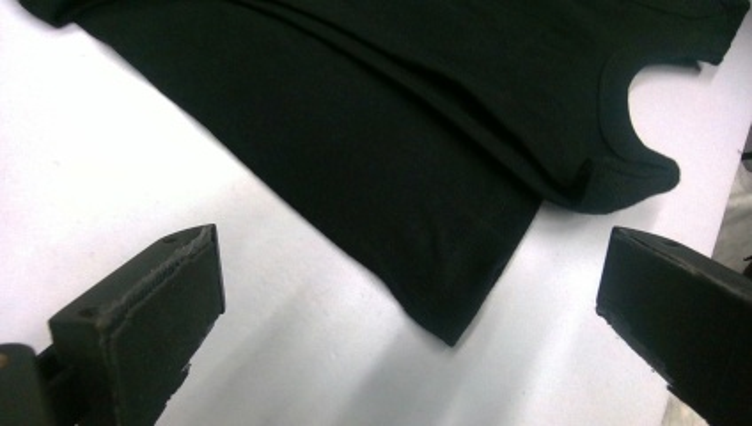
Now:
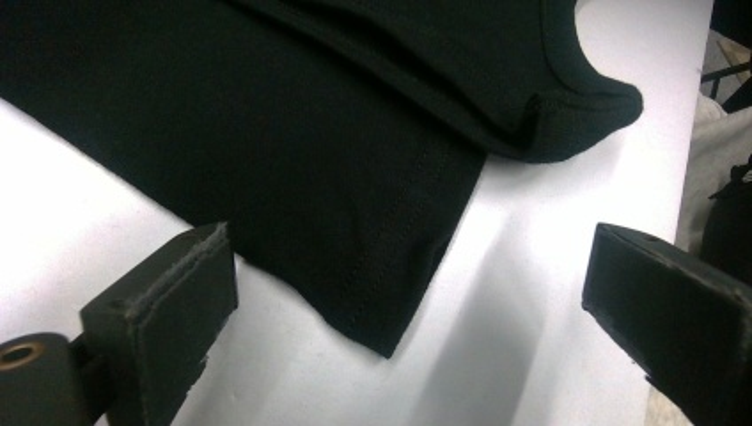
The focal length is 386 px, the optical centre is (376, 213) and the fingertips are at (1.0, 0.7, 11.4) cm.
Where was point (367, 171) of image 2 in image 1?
[446, 201]
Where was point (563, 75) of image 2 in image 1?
[613, 144]
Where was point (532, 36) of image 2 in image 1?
[591, 109]
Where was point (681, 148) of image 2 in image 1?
[715, 216]
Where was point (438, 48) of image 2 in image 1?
[512, 112]
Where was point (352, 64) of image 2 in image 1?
[441, 116]
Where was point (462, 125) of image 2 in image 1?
[525, 175]
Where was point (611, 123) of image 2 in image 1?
[649, 189]
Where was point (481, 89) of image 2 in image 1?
[543, 148]
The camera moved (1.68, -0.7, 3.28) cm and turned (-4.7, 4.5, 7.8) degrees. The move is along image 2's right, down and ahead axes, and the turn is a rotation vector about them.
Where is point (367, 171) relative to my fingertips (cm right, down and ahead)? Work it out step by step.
In image 1: (446, 201)
Lens distortion: small
Corrected for the turn = (446, 201) rotated by (4.7, -4.5, -7.8) degrees = (411, 162)
Parallax in x = 411 - 367 = 44 px
Pixels from centre = 411 - 376 = 35 px
Depth = (focal length × move right - pixels from centre × move ahead) / parallax = (386 × 1.68 - 35 × 3.28) / 44 = (648.48 - 114.8) / 44 = 533.68 / 44 = 12.1 cm
Right of the camera = (x - centre x) × depth / focal length = (367 - 376) × 12.1 / 386 = -0.3 cm
Down from the camera = (y - centre y) × depth / focal length = (171 - 213) × 12.1 / 386 = -1.3 cm
From the fingertips = (right, down, depth) - fingertips = (-0.3, -1.3, 12.1) - (1.0, 0.7, 11.4) = (-1.3, -2.0, 0.7) cm
Would the fingertips close on that exact spot? maybe
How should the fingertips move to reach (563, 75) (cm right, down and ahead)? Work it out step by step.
In image 1: (613, 144)
Lens distortion: small
Corrected for the turn = (613, 144) rotated by (4.7, -4.5, -7.8) degrees = (564, 85)
Parallax in y = 85 - 75 = 10 px
Pixels from centre = 85 - 213 = -128 px
Depth = (focal length × move down - pixels from centre × move ahead) / parallax = (386 × (-0.7) - (-128) × 3.28) / 10 = (-270.2 - (-419.84)) / 10 = 149.64 / 10 = 15.0 cm
Right of the camera = (x - centre x) × depth / focal length = (563 - 376) × 15.0 / 386 = 7.3 cm
Down from the camera = (y - centre y) × depth / focal length = (75 - 213) × 15.0 / 386 = -5.4 cm
From the fingertips = (right, down, depth) - fingertips = (7.3, -5.4, 15.0) - (1.0, 0.7, 11.4) = (6.3, -6.1, 3.6) cm
Would the fingertips close on that exact spot? no
